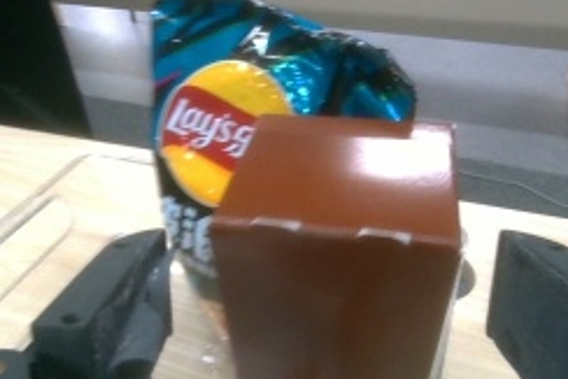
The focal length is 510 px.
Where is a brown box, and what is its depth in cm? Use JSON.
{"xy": [336, 240], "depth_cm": 10.0}
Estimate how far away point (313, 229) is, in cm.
10.0
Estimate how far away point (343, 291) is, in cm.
10.8
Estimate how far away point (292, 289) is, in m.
0.11
